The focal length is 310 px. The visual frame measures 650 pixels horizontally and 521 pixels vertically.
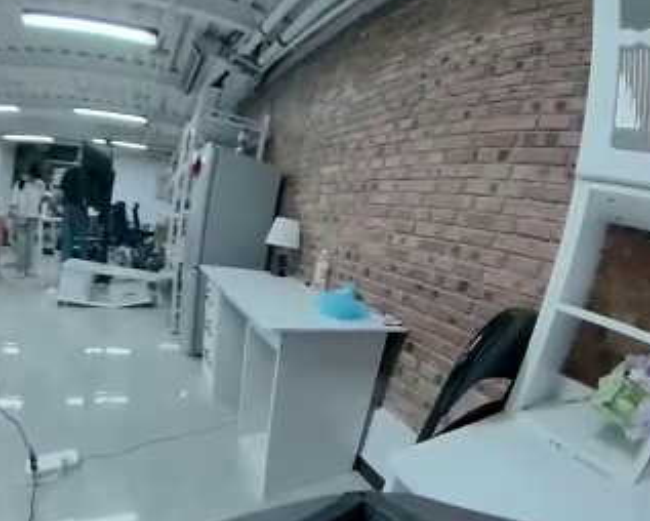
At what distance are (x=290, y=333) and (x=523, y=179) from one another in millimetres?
891

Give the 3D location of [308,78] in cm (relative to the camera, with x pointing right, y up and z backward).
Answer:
(-14.3, 141.8, -237.8)

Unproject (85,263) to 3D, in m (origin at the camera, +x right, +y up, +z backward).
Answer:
(-2.499, 0.086, -2.918)

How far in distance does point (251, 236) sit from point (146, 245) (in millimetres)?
3097

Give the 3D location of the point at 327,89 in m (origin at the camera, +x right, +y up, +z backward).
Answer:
(-0.002, 1.177, -2.103)

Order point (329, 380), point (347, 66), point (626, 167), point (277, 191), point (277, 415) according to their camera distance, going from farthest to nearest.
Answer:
point (277, 191), point (347, 66), point (329, 380), point (277, 415), point (626, 167)

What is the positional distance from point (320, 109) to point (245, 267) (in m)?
1.221

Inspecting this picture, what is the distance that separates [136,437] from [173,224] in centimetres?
226.3

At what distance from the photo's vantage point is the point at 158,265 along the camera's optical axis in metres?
3.943

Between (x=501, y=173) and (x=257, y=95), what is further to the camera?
(x=257, y=95)

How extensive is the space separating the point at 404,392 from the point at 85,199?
3785 mm

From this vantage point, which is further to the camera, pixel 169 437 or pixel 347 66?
pixel 347 66

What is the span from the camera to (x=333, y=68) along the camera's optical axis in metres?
2.079

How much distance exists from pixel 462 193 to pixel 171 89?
4525mm

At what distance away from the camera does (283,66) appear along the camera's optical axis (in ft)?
9.545

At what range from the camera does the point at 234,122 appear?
2690 mm

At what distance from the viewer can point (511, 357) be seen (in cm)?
56.3

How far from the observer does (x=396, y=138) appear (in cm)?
144.2

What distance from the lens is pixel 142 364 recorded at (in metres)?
1.923

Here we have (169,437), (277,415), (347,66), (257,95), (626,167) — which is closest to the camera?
(626,167)

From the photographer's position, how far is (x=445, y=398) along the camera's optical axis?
1.499ft

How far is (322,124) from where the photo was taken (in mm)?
2068

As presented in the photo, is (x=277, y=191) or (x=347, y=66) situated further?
(x=277, y=191)
